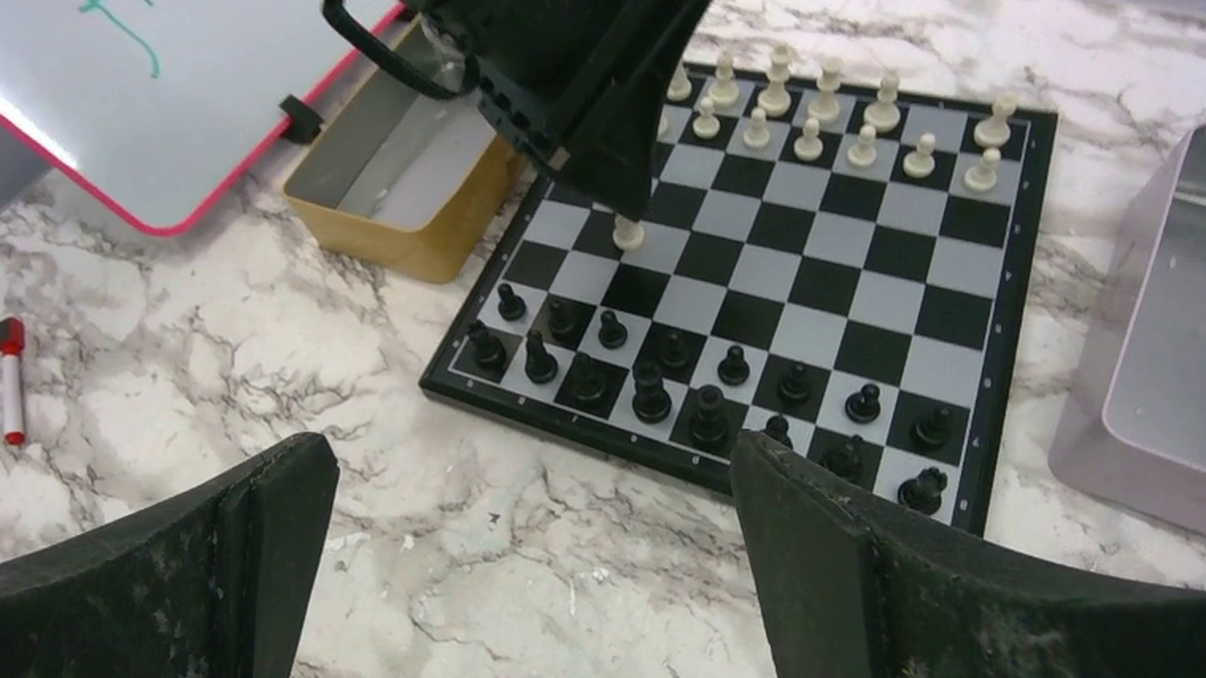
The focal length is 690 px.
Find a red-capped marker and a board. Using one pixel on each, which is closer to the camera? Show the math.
Red-capped marker: pixel (8, 331), depth ~ 47.5 cm
Board: pixel (838, 267), depth ~ 37.0 cm
Compare the depths: 37.0 < 47.5
Closer to the camera: board
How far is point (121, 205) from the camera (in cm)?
46.0
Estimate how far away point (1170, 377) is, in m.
0.32
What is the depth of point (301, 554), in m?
0.13
